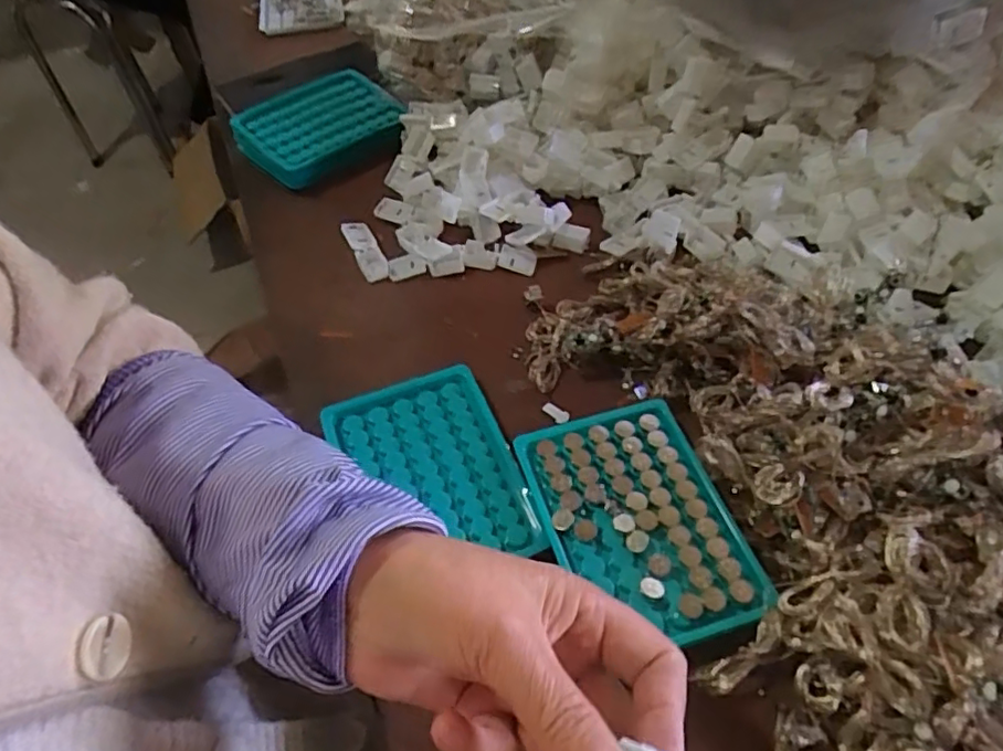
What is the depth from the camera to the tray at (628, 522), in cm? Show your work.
Edge pixels: (577, 420), (707, 640)
Real size across the view ~ 13.6 cm
Apparent size = sqrt((707 - 577)**2 + (640 - 420)**2) = 256 px
Focal length ~ 650 px
Distance = focal length * real size / apparent size = 650 * 13.6 / 256 = 34.5 cm
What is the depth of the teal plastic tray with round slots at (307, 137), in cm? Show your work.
Edge pixels: (250, 161), (390, 93)
Real size across the view ~ 14.0 cm
Apparent size = sqrt((390 - 250)**2 + (161 - 93)**2) = 156 px
Distance = focal length * real size / apparent size = 650 * 14.0 / 156 = 58.3 cm
